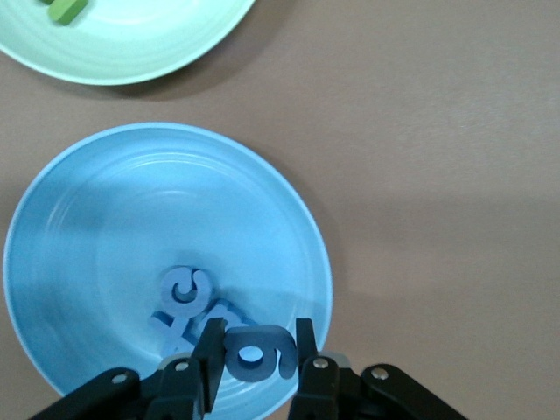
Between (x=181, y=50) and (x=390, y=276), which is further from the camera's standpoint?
(x=390, y=276)

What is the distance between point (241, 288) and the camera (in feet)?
0.71

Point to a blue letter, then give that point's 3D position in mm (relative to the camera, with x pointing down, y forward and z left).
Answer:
[255, 353], at (58, 139, 11)

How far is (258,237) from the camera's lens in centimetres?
21.1

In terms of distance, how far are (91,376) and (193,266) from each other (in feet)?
0.32

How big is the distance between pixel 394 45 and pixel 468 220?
0.12 metres

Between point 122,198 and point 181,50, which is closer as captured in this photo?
point 181,50

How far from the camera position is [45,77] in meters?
0.21

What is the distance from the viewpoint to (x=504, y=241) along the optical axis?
0.700 feet

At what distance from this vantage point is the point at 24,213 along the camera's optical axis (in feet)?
0.64

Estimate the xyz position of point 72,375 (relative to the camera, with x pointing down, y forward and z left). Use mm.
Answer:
(104, 212, 133)

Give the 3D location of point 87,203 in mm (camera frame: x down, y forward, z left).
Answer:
(-5, 210, 121)

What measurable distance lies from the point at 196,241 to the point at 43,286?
0.326ft

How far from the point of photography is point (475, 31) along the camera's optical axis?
19.6cm

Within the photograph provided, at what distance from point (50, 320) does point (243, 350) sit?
5.90 inches

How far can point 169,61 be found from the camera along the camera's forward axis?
7.27 inches

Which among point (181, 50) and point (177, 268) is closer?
point (181, 50)

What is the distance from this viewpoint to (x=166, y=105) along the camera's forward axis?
0.21m
